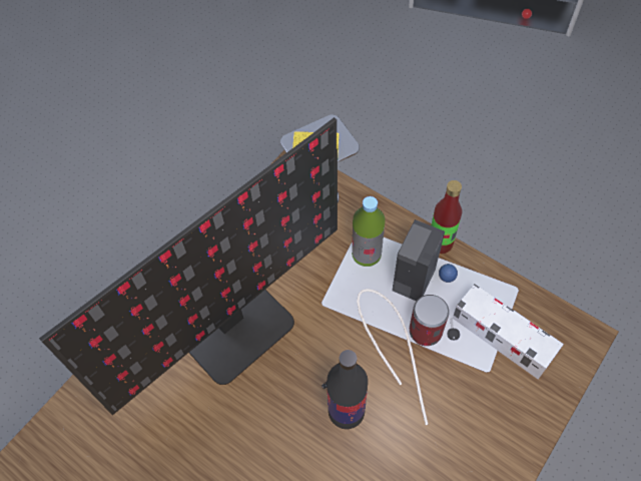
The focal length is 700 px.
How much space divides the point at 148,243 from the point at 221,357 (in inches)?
50.42

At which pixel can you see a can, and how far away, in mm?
[429,320], 1418 mm

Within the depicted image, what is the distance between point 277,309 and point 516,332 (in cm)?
51.3

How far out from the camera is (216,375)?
1.474m

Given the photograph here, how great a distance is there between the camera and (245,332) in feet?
4.996

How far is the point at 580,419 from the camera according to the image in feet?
7.510

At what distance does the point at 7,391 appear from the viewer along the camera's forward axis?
2.384m

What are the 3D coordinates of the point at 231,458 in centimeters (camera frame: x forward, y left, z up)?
(139.6, 17.7, -43.6)

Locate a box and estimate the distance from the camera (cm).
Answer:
(417, 260), 141.8 cm

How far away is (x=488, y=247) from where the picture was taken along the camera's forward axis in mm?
2627

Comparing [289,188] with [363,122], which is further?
[363,122]

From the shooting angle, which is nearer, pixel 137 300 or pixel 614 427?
pixel 137 300

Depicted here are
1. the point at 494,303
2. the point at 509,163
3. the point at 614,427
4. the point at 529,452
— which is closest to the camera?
the point at 529,452

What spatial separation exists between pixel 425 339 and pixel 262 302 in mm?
367

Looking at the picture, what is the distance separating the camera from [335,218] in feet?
4.989

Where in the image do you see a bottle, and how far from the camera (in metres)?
[368, 233], 1.483 metres

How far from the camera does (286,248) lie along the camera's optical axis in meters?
1.440

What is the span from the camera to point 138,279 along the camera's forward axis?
3.667ft

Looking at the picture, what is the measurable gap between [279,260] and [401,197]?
1.372 m

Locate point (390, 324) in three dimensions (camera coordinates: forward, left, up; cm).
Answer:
(153.5, -15.3, -18.4)
